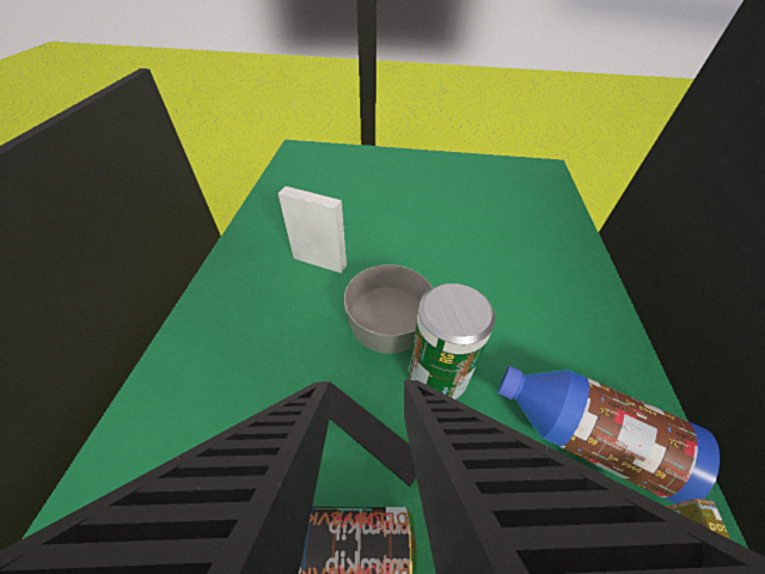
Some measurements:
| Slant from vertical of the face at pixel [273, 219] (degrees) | 90 |
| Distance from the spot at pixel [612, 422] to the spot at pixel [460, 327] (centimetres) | 15.2 |
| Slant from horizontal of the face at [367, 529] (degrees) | 21 |
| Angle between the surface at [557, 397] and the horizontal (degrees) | 40 |
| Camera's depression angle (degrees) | 48 |
